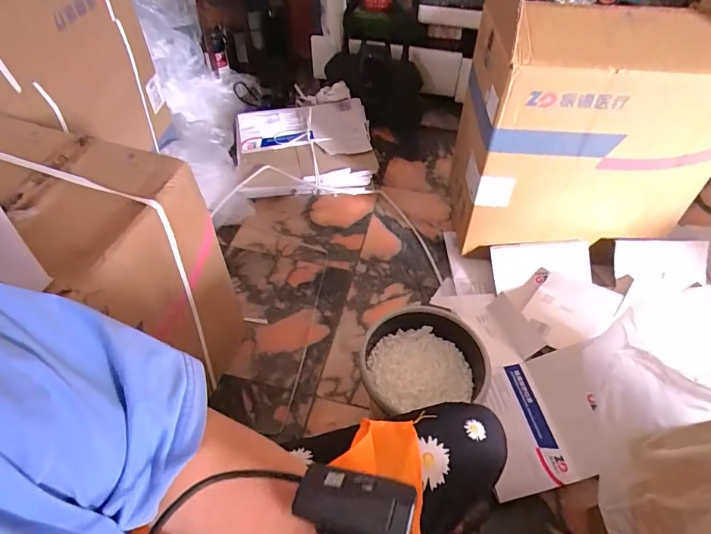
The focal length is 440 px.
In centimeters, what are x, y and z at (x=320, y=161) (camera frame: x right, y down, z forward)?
(-10.8, -32.5, 135.8)

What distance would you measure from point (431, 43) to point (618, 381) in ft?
4.200

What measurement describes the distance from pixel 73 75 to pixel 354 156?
0.766 m

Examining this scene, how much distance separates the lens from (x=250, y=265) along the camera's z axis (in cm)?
126.0

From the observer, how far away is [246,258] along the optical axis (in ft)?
4.148

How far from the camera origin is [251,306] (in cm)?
116.0

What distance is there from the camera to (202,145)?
1348mm

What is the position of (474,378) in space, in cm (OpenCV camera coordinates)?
(23.7, 22.2, 88.1)

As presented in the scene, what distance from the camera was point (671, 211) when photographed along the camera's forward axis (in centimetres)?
108.5

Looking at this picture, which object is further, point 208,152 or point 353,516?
point 208,152

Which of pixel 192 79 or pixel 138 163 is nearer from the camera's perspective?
pixel 138 163

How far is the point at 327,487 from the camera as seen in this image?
0.860 feet

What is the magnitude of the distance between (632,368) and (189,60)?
59.68 inches

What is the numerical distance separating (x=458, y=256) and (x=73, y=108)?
100.7cm

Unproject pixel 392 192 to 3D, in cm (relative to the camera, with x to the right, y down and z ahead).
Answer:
(11.9, -24.2, 143.2)

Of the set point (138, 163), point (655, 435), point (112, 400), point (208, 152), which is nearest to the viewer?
point (112, 400)

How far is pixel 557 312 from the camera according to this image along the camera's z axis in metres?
1.054

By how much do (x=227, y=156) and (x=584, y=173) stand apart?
3.308ft

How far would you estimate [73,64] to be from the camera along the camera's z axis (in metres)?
0.918

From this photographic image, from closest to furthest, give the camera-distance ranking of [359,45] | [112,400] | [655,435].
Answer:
[112,400] < [655,435] < [359,45]

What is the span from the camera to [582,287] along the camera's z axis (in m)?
1.095

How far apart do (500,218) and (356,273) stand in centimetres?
41.6
